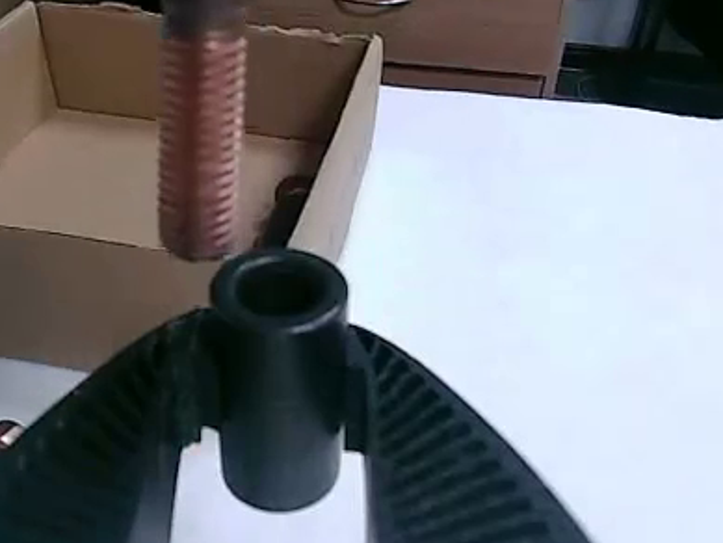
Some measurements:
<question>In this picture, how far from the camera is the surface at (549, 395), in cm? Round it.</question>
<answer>Somewhere near 27 centimetres.</answer>
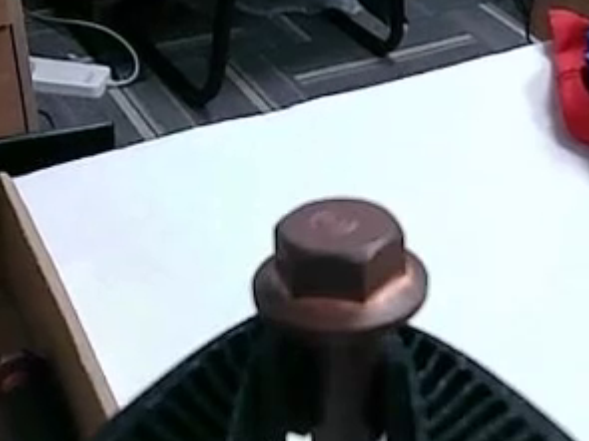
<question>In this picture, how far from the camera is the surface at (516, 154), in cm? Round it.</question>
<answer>Somewhere near 47 centimetres.</answer>
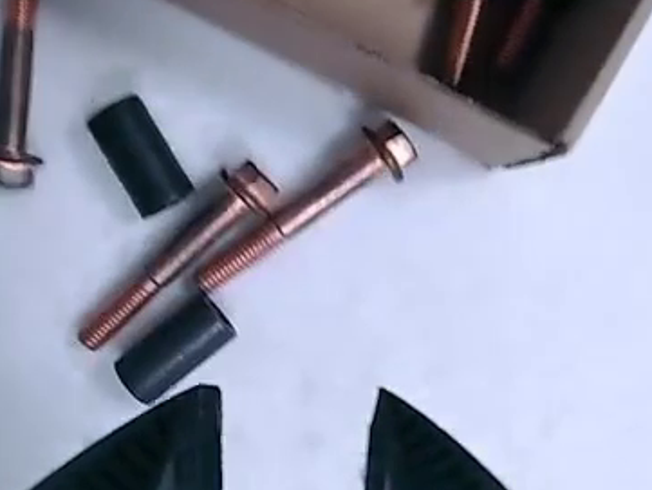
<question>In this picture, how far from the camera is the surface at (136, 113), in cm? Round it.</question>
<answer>Somewhere near 23 centimetres.</answer>
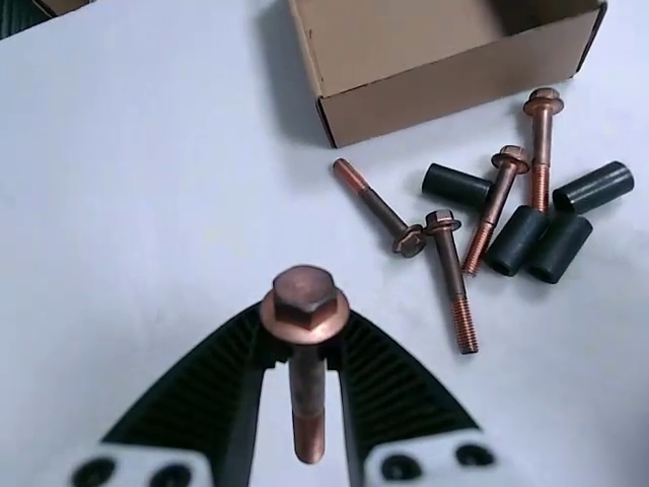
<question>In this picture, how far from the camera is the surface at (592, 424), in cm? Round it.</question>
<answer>Somewhere near 21 centimetres.</answer>
